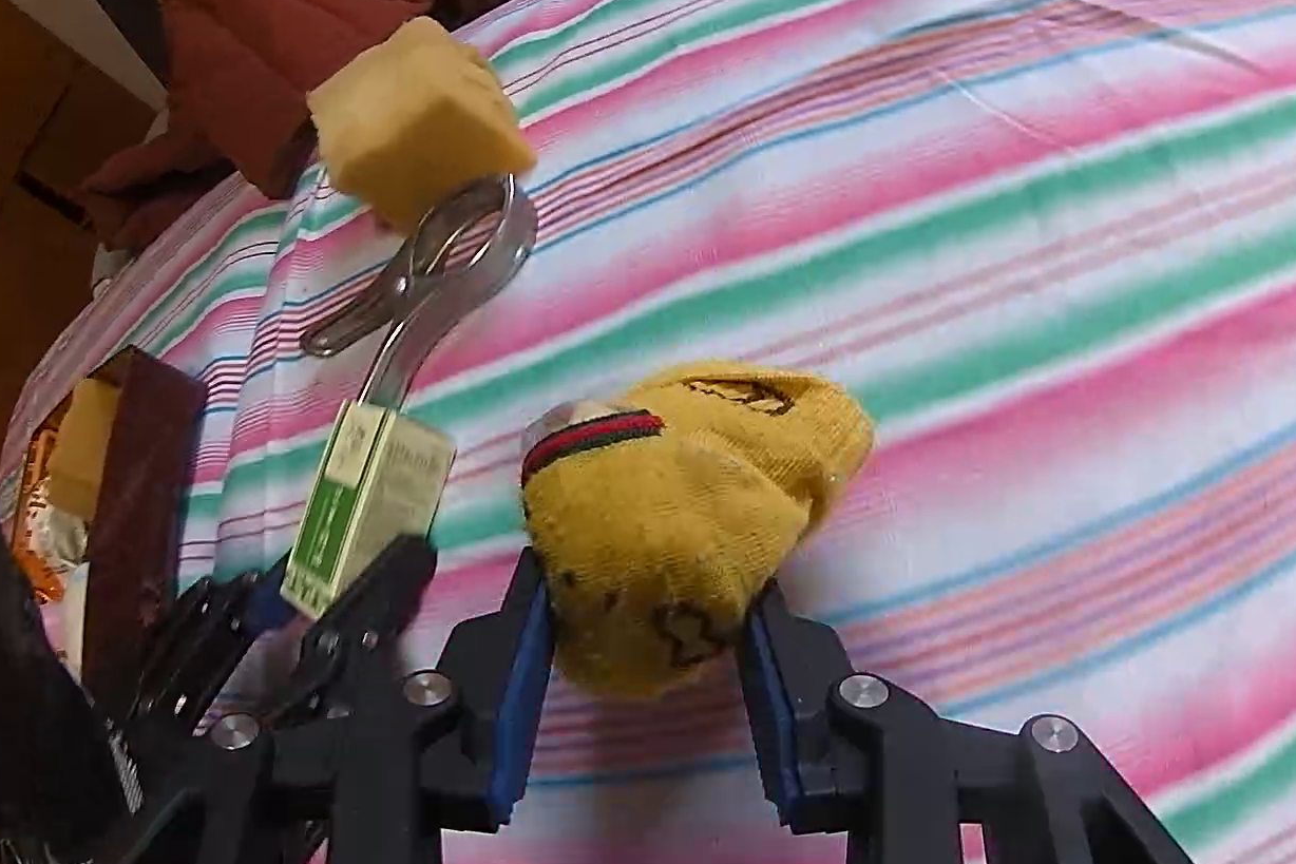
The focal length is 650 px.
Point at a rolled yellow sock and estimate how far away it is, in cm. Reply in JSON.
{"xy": [692, 512], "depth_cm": 10.4}
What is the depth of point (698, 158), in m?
0.216
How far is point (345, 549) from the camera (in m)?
0.178
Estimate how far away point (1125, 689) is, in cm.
10.7
